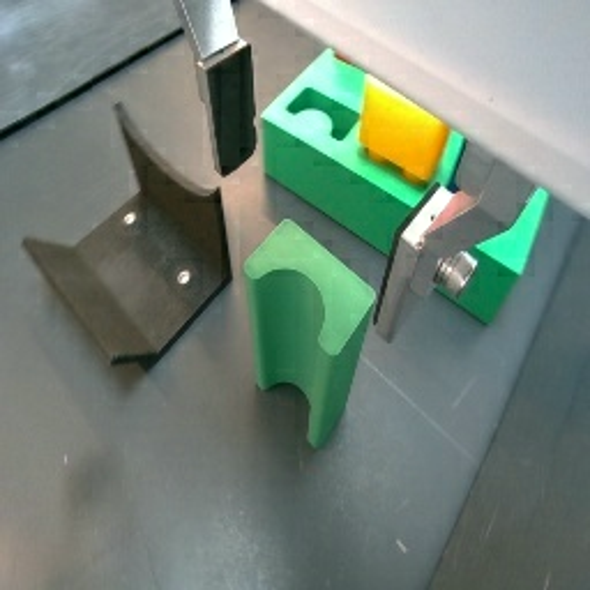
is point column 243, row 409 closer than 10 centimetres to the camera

no

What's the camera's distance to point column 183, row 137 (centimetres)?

Roughly 38.9 centimetres.

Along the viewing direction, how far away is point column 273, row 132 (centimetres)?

I'd say 32.5 centimetres.

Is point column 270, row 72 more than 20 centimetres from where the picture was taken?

yes

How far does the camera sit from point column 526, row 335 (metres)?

Estimated at 0.281 metres.

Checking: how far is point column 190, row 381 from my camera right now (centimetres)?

Estimated at 26.2 centimetres.

